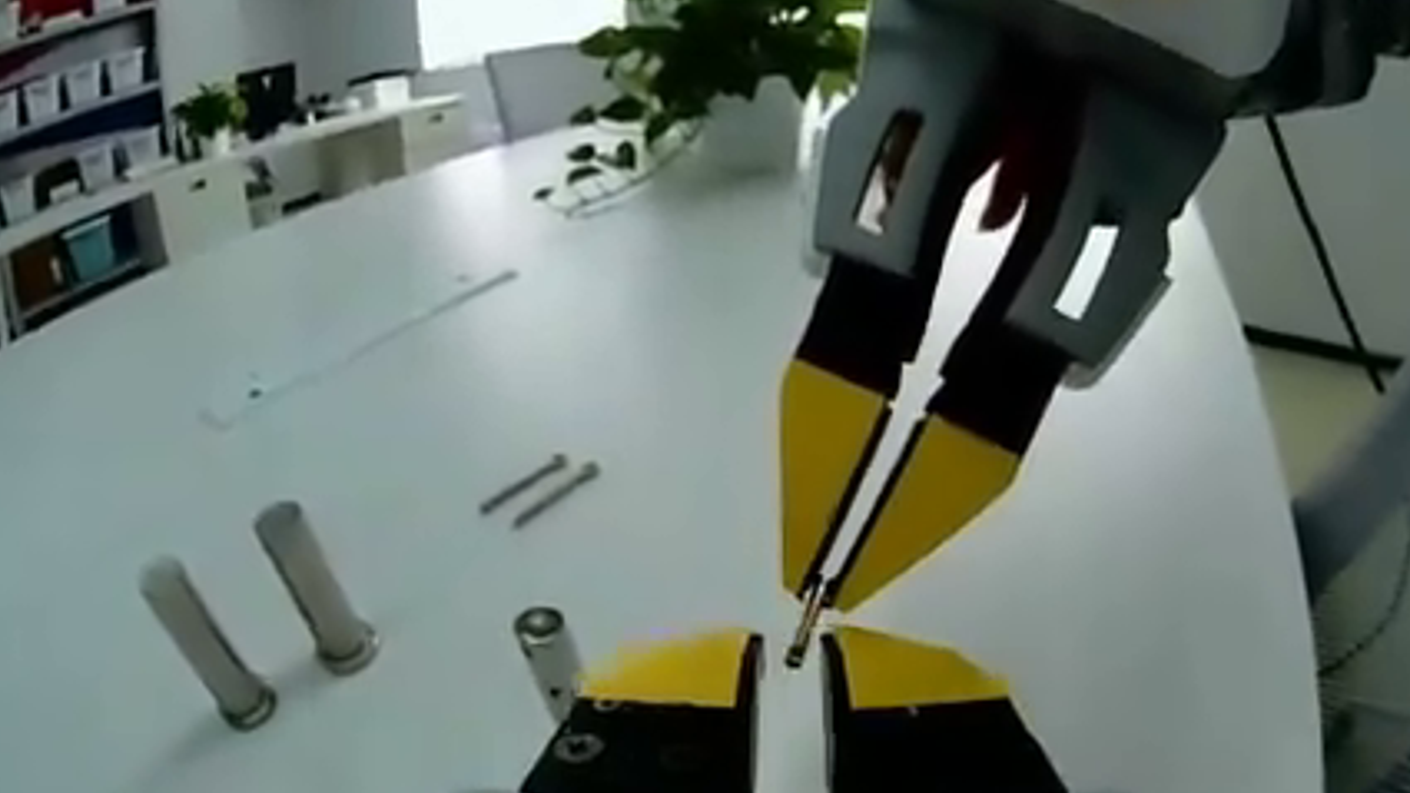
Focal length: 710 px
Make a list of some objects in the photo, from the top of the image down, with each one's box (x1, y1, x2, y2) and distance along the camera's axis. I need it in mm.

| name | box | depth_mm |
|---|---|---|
| green potted plant | [173, 83, 246, 156] | 2219 |
| metal cylinder | [252, 501, 378, 674] | 194 |
| metal cylinder | [514, 607, 584, 723] | 149 |

